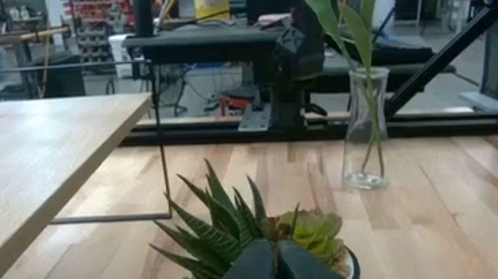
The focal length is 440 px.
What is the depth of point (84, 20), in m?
3.697
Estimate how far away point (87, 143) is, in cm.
32.6
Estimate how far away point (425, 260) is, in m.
0.422
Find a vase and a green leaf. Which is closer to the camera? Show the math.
Vase: pixel (363, 171), depth ≈ 58.0 cm
Green leaf: pixel (361, 33), depth ≈ 50.0 cm
Depths: 50.0 < 58.0
Closer to the camera: green leaf
